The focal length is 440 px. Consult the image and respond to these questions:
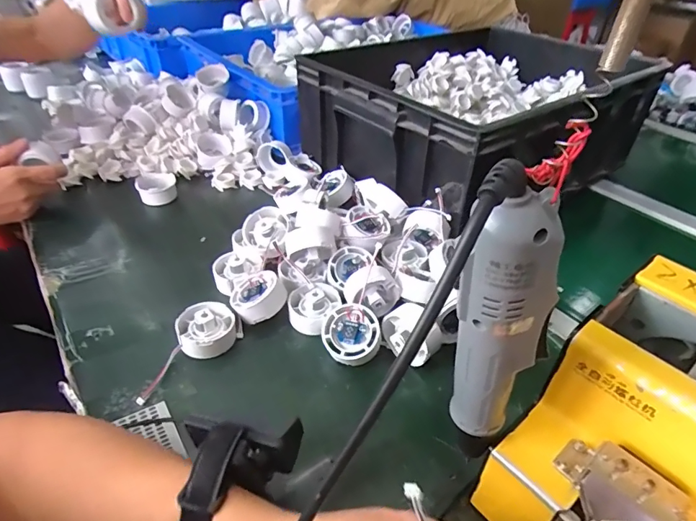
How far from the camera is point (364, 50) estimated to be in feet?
2.21

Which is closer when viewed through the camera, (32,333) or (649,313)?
(649,313)

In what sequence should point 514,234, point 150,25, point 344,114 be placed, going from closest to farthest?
point 514,234
point 344,114
point 150,25

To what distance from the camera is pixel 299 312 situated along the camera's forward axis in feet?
1.51

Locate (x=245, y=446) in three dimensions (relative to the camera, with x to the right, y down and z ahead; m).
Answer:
(-0.061, 0.111, 0.263)

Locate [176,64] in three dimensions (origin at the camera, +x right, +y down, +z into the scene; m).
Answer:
(-0.396, -0.454, 1.024)

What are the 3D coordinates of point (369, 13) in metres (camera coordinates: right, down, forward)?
(0.051, -0.570, 1.020)

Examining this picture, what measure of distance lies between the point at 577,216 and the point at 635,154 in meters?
0.38

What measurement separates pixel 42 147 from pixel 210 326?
0.44 metres

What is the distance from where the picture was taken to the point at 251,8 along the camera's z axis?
1.08 m

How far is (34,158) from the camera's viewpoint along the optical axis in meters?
0.60

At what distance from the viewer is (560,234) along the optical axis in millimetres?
175

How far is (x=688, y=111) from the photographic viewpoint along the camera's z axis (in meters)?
0.88

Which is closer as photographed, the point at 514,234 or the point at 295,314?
the point at 514,234

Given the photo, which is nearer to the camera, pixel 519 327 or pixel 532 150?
pixel 519 327

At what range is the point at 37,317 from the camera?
91.8 centimetres

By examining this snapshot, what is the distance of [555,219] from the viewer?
0.574ft

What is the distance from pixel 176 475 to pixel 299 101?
1.884 feet

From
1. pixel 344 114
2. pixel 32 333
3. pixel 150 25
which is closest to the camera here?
pixel 344 114

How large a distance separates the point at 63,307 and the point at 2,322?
1.863 feet

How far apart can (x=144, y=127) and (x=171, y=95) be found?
2.86 inches

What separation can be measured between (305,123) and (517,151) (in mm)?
347

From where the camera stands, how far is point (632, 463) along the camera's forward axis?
24.3cm
